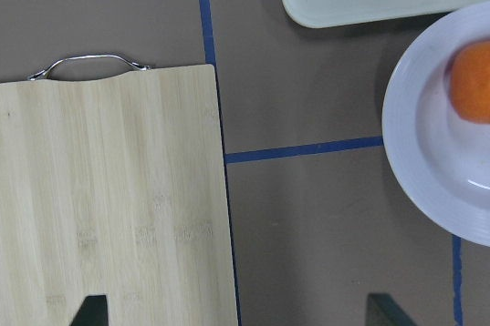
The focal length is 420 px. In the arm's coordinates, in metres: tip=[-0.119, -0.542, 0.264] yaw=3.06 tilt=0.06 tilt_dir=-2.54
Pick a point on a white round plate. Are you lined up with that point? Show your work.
White round plate: pixel (438, 152)
Where the gripper would land: (203, 191)
Gap right in the image ≈ 0.238 m
Gap up in the image ≈ 0.036 m
Image right, in the arm's axes = (cos(yaw), sin(yaw)) = (cos(3.06), sin(3.06)) = (-0.997, 0.082)
Image up, in the arm's axes = (-sin(yaw), cos(yaw)) = (-0.082, -0.997)
Move = gap right × image right + gap up × image up = 0.238 × (-0.997, 0.082) + 0.036 × (-0.082, -0.997) = (-0.240, -0.016) m
Goal = tip + move = (-0.119, -0.542) + (-0.240, -0.016) = (-0.359, -0.558) m
Distance to move = √((-0.240)² + (-0.016)²) = 0.241 m
Lined up (within 0.02 m)? 0.241 ≥ 0.02, so no
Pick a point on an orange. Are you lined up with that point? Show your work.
Orange: pixel (470, 70)
Where the gripper would land: (203, 191)
Gap right in the image ≈ 0.240 m
Gap up in the image ≈ 0.113 m
Image right, in the arm's axes = (cos(yaw), sin(yaw)) = (cos(3.06), sin(3.06)) = (-0.997, 0.082)
Image up, in the arm's axes = (-sin(yaw), cos(yaw)) = (-0.082, -0.997)
Move = gap right × image right + gap up × image up = 0.240 × (-0.997, 0.082) + 0.113 × (-0.082, -0.997) = (-0.249, -0.093) m
Goal = tip + move = (-0.119, -0.542) + (-0.249, -0.093) = (-0.368, -0.635) m
Distance to move = √((-0.249)² + (-0.093)²) = 0.266 m
Lined up (within 0.02 m)? 0.266 ≥ 0.02, so no
